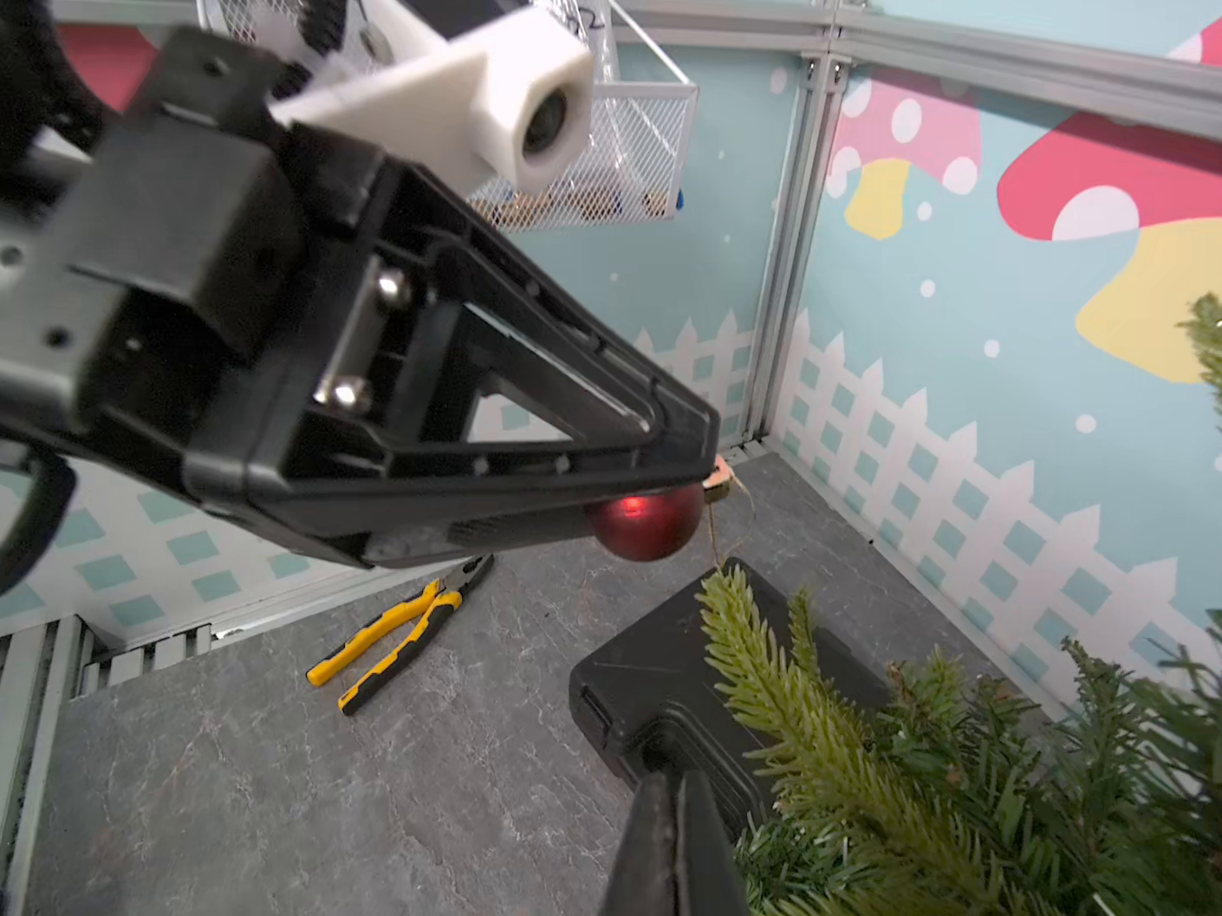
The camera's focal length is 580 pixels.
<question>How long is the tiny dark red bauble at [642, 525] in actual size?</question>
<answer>Approximately 2.4 cm.</answer>
